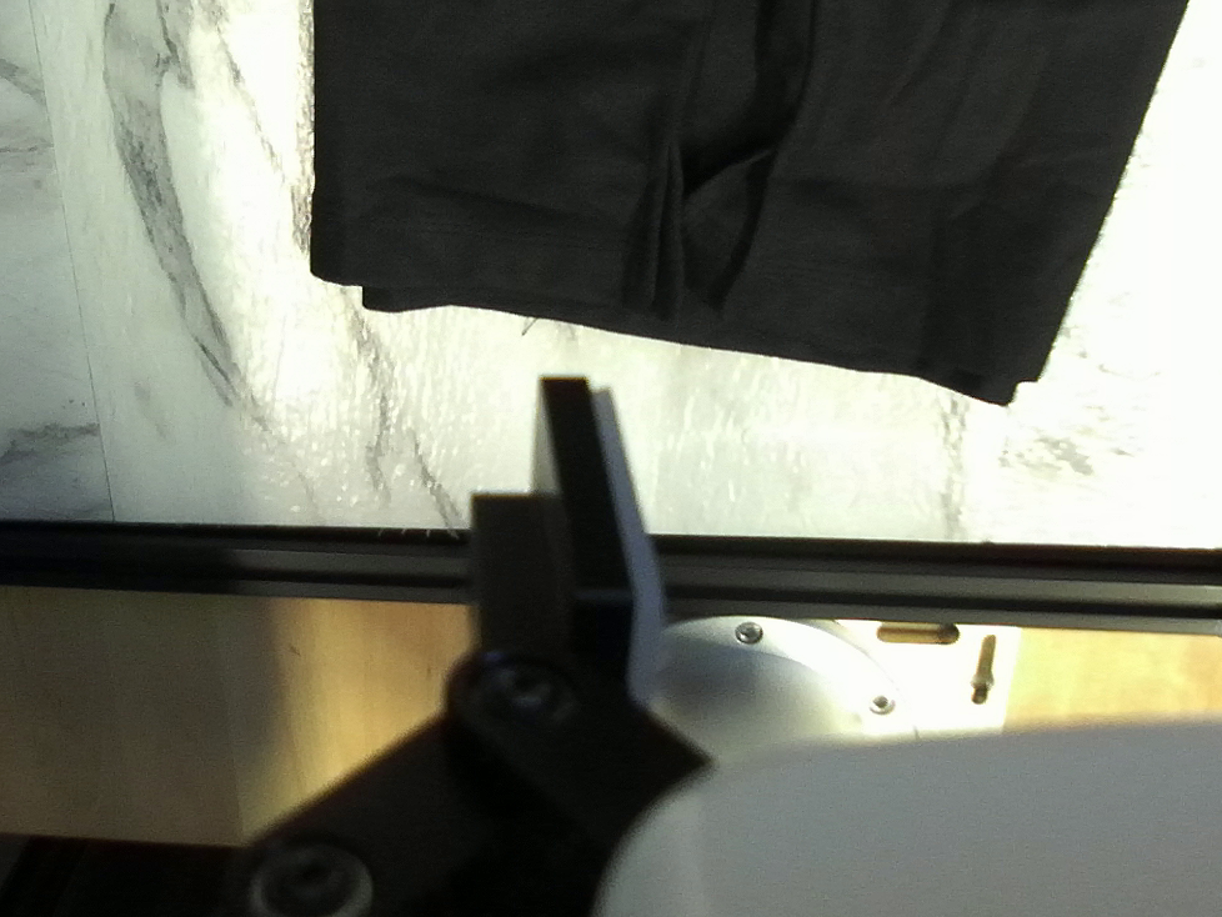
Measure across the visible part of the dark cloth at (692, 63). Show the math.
Actual span ≈ 23.7 cm
Edge pixels: (315, 61), (1159, 67)
Span in pixels = √((1159 - 315)² + (67 - 61)²) = 844 px
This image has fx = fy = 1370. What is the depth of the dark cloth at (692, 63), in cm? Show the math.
Distance from the camera = focal length × actual span / span in pixels = 1370 × 23.7 / 844 = 38.5 cm
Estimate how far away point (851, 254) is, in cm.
41.4
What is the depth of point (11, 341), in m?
0.476
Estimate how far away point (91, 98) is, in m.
0.435
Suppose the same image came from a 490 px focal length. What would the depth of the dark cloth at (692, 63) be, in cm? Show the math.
Distance from the camera = focal length × actual span / span in pixels = 490 × 23.7 / 844 = 13.8 cm
